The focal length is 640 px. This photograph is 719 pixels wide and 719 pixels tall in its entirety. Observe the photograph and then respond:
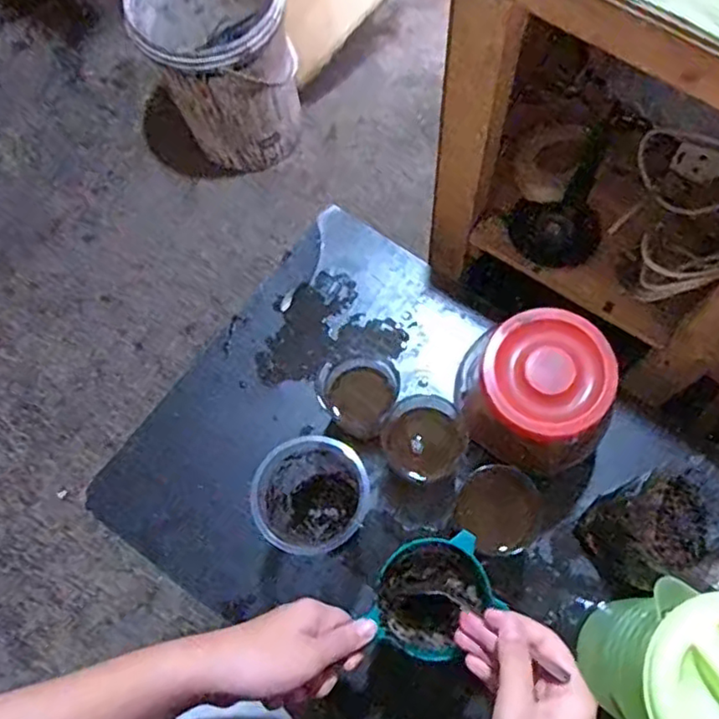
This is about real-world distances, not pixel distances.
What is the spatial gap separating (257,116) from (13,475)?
936 mm

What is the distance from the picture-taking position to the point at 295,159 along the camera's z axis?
1.614 meters

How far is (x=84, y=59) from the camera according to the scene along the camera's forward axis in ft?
5.776

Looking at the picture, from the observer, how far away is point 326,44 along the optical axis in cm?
166.2

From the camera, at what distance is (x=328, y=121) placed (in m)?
1.633

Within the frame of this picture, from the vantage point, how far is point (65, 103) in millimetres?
1713

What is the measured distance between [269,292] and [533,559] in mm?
372

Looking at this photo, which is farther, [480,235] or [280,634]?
[480,235]

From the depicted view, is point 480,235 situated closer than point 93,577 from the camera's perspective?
Yes

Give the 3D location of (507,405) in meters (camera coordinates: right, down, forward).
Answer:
(0.113, 0.036, 0.476)

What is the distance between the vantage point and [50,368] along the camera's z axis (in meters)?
1.506

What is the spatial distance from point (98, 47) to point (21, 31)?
0.614ft

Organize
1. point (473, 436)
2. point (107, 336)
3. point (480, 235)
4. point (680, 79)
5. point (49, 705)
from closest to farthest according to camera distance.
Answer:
point (49, 705), point (680, 79), point (473, 436), point (480, 235), point (107, 336)

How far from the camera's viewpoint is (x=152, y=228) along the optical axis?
1.600 metres

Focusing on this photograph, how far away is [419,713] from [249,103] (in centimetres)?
122.4

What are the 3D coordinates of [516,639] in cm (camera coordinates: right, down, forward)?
(9.5, 16.9, 36.8)

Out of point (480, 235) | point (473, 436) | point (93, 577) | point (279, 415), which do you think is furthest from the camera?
point (93, 577)

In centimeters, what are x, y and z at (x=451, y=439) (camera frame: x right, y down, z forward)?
(8.1, 7.0, 54.4)

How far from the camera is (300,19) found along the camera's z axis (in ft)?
5.092

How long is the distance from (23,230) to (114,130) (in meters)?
0.334

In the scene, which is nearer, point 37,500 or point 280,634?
point 280,634

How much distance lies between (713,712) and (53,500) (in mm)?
1384

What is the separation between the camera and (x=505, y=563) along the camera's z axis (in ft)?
1.835
